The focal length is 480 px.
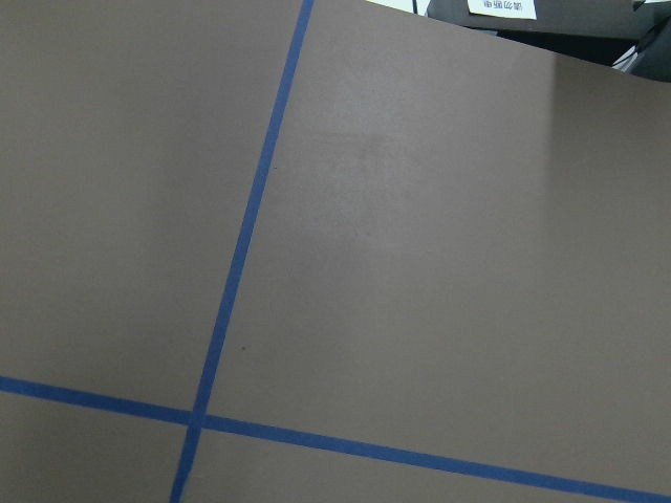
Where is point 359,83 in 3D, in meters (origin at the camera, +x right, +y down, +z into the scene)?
(0.020, -0.153, 0.444)

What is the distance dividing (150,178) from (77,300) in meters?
0.109

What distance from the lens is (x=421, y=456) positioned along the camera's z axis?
0.374 m

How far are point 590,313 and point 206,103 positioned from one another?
38.1cm

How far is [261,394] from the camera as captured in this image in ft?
1.204

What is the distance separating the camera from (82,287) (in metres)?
0.365

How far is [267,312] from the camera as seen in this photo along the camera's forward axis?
38.2cm

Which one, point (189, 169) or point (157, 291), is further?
point (189, 169)

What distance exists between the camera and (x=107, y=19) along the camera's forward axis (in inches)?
16.55

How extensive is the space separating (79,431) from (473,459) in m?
0.294

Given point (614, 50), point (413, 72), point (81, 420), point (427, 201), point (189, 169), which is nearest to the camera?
point (81, 420)

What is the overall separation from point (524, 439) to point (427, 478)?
3.43 inches

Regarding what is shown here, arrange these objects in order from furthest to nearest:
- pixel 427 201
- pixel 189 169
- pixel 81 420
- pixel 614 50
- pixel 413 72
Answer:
1. pixel 614 50
2. pixel 413 72
3. pixel 427 201
4. pixel 189 169
5. pixel 81 420

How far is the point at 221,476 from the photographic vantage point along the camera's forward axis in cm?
34.9

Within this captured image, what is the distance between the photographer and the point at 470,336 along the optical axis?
0.403 meters

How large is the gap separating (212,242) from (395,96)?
0.213m

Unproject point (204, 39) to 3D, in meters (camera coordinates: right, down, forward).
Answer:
(-0.117, -0.187, 0.430)

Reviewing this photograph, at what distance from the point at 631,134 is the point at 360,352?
34.7cm

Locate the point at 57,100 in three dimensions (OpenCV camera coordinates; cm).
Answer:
(-22.9, -12.3, 39.7)

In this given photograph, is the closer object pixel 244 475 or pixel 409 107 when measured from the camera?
pixel 244 475

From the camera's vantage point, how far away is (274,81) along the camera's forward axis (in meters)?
0.431

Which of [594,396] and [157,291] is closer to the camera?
[157,291]

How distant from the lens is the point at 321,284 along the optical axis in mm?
394
